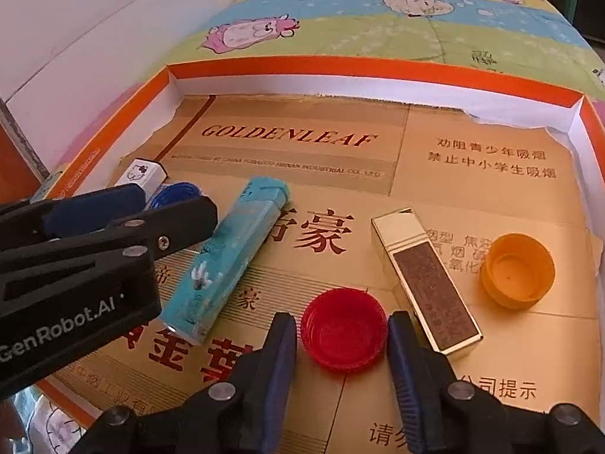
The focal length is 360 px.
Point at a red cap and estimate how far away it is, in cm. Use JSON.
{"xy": [343, 329], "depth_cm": 12.6}
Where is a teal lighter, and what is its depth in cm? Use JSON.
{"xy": [225, 260], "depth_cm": 14.1}
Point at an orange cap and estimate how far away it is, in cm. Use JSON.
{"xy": [517, 271], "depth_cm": 13.4}
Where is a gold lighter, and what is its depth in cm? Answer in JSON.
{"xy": [424, 283], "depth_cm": 12.2}
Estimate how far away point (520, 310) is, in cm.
13.1
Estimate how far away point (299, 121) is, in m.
0.218
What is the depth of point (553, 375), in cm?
11.3
